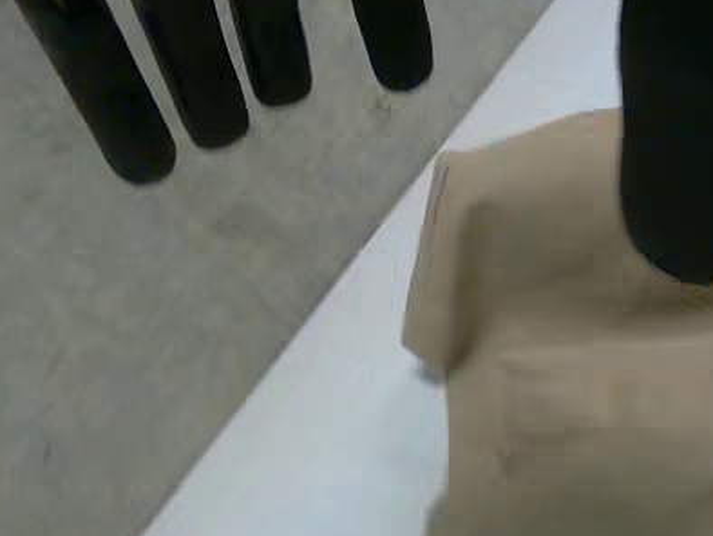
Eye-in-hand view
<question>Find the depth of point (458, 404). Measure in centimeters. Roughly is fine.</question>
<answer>36</answer>
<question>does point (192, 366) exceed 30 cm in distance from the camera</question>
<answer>yes</answer>
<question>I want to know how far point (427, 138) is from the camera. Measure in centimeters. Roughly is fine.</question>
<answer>72</answer>
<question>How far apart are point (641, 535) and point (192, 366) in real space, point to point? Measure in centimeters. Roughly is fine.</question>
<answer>43</answer>
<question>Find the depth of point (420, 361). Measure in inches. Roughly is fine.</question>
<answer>17</answer>
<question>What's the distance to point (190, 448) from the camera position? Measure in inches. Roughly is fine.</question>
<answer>24</answer>
